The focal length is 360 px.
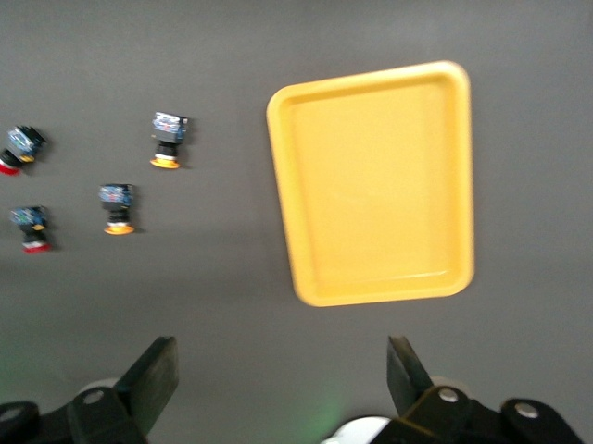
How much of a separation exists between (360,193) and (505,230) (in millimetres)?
223

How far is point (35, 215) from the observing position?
59.1cm

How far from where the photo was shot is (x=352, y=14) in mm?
470

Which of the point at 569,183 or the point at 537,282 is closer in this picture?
the point at 569,183

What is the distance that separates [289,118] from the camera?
0.512 m

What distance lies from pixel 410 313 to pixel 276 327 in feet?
0.743

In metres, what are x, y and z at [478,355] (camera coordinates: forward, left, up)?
(0.598, -0.302, -0.223)

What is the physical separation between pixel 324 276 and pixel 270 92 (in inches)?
11.53

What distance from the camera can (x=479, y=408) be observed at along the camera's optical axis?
106mm

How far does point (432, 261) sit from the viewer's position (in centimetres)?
55.7

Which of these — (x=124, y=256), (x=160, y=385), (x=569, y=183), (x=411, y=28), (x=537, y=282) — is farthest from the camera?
(x=124, y=256)

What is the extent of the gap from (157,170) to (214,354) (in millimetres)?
342

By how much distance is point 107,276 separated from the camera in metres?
0.628

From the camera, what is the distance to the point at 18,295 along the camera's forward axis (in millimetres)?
660

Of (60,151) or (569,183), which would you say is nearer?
(569,183)

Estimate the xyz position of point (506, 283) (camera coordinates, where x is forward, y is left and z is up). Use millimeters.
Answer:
(556, -324, -94)

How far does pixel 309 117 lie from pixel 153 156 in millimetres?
252

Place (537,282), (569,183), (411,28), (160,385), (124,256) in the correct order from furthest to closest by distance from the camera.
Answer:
1. (124,256)
2. (537,282)
3. (569,183)
4. (411,28)
5. (160,385)

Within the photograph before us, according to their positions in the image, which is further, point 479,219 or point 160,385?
point 479,219

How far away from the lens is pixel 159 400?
135 mm

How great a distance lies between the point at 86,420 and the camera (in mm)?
97

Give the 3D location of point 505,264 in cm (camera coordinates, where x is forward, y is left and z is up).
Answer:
(54.7, -31.7, -6.3)

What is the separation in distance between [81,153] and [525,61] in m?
0.661
